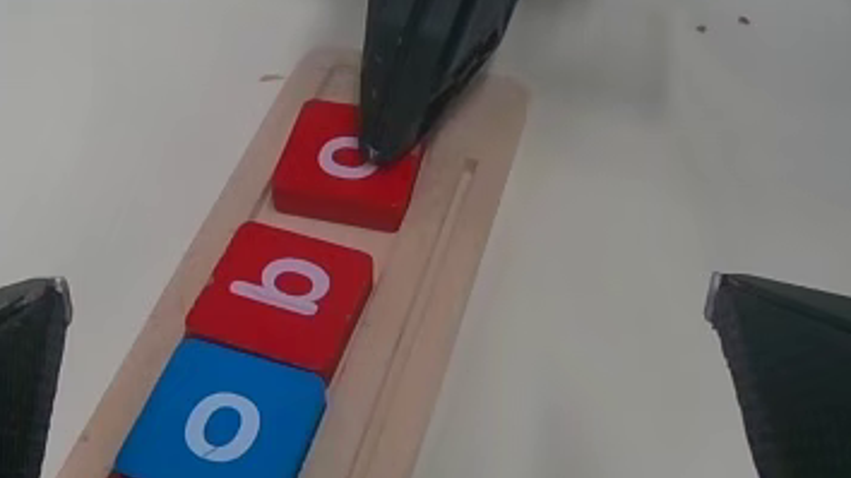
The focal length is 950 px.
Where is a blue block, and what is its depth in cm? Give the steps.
Pixel: (222, 435)
Edges: (150, 396), (301, 458)
Apparent size = √((301 - 150)² + (458 - 396)²) = 163 px
Physical size ≈ 3.1 cm
Distance from the camera = focal length × physical size / apparent size = 950 × 3.1 / 163 = 18.1 cm
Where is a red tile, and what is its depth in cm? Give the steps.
Pixel: (284, 296)
Edges: (215, 273), (357, 320)
Apparent size = √((357 - 215)² + (320 - 273)²) = 150 px
Physical size ≈ 3.1 cm
Distance from the camera = focal length × physical size / apparent size = 950 × 3.1 / 150 = 19.6 cm
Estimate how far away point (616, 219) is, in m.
0.21
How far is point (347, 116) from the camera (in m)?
0.22
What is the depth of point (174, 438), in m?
0.17
